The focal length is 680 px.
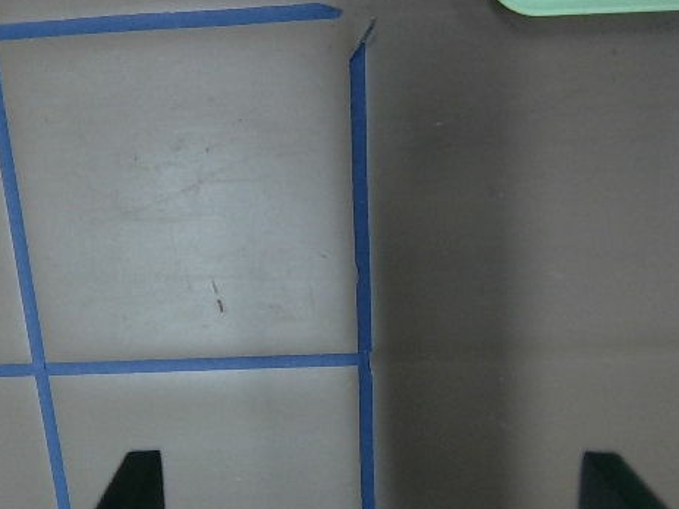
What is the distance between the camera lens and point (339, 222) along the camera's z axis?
0.465m

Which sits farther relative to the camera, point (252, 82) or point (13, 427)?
point (13, 427)

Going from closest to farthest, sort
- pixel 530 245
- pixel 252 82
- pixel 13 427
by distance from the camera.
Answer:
pixel 252 82, pixel 530 245, pixel 13 427

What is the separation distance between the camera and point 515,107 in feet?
1.464

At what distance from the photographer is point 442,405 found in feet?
1.645

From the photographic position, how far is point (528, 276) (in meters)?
0.476

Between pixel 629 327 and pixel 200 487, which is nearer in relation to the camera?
pixel 629 327

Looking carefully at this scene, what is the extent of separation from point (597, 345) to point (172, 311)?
0.301m

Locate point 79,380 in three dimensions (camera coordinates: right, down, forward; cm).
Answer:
(-19.2, 9.4, 49.5)

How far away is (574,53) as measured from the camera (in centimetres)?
43.8

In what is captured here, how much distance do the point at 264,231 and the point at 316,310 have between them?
2.66 inches

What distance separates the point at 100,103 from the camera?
0.442 metres

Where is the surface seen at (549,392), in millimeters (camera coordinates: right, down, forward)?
(150, 99, 498)

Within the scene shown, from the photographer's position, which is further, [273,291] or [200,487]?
[200,487]

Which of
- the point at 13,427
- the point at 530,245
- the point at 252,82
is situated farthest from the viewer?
the point at 13,427

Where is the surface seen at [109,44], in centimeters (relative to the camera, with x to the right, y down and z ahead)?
(-14.9, -13.6, 43.3)

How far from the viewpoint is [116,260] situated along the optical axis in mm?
471

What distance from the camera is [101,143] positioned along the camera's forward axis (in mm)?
449

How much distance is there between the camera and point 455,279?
477mm

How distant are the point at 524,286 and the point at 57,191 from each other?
0.328 meters

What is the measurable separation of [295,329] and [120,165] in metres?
0.166

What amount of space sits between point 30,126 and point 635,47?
396 millimetres

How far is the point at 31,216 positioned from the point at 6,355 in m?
0.110
